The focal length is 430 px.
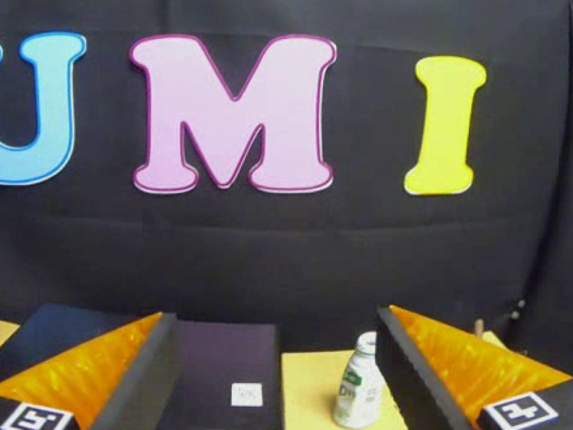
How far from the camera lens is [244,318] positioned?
870 mm

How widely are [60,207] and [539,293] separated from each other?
3.780 feet

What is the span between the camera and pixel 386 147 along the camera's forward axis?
0.793 metres

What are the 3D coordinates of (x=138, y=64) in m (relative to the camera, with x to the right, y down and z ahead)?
(-0.258, -0.290, 0.662)

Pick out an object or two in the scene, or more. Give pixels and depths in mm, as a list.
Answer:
- oven [222, 417]: 362 mm
- bottle [360, 382]: 511 mm

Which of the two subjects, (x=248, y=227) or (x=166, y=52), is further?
(x=248, y=227)

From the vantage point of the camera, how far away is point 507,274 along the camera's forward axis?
97.0cm

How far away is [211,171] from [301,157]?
16.6 centimetres

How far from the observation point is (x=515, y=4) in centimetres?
72.9

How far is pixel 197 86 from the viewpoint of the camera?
69.5 cm

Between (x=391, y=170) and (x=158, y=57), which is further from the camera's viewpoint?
(x=391, y=170)

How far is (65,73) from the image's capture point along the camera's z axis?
0.644m

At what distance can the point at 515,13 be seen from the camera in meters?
0.737

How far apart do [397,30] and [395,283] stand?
0.597m

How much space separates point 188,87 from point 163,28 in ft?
0.430

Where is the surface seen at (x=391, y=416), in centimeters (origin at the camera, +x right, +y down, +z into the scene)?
(15.7, 36.1, 57.3)

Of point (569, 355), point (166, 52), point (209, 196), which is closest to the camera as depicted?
point (166, 52)

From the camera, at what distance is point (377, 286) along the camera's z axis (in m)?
0.894
